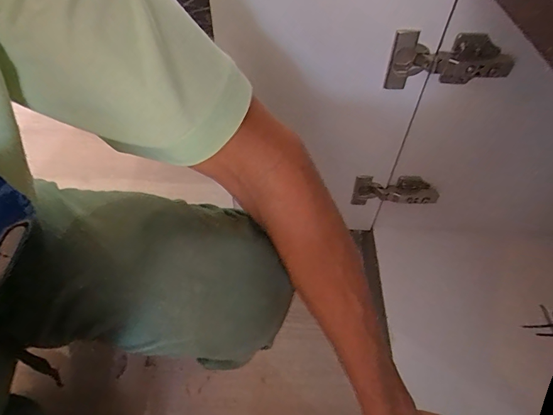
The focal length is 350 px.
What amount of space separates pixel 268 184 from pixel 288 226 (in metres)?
0.03

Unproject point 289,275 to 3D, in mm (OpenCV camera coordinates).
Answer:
(10, 52, 270)

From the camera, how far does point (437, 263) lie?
2.128 feet

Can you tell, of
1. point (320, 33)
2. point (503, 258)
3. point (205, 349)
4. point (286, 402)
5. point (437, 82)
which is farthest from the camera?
point (503, 258)

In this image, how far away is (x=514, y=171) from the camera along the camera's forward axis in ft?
1.72

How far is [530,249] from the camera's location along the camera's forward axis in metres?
0.59

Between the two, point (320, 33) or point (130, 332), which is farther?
point (320, 33)

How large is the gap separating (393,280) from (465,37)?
17.47 inches

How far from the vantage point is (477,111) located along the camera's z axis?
44.6 cm

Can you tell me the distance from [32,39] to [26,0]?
1.9 cm

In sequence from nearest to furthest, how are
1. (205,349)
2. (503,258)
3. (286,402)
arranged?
(205,349) < (286,402) < (503,258)

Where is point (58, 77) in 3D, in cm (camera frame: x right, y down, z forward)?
(-11.9, -7.0, 19.2)

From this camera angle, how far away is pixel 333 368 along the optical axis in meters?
0.55

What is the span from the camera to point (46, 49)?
18.2 cm

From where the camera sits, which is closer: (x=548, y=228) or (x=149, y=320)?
(x=149, y=320)

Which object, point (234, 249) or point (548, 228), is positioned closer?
point (234, 249)

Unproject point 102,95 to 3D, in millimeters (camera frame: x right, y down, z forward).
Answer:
(-96, -61, 194)

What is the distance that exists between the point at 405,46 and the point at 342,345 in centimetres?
30.7

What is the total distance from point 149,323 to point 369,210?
463mm

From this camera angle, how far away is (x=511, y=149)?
497 millimetres

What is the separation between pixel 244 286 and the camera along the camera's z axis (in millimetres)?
235

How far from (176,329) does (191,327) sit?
0.042 feet

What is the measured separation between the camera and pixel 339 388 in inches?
20.74
